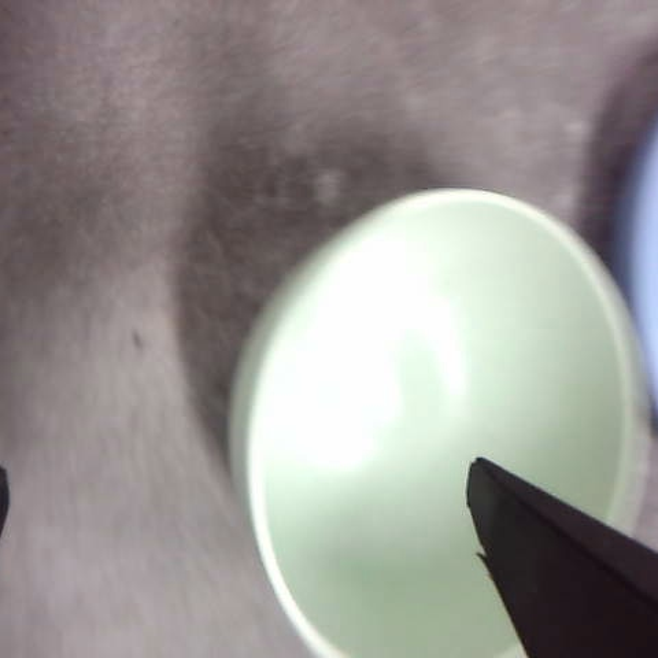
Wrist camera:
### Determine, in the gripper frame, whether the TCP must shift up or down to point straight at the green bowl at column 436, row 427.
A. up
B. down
B

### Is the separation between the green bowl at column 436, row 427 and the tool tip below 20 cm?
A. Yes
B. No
A

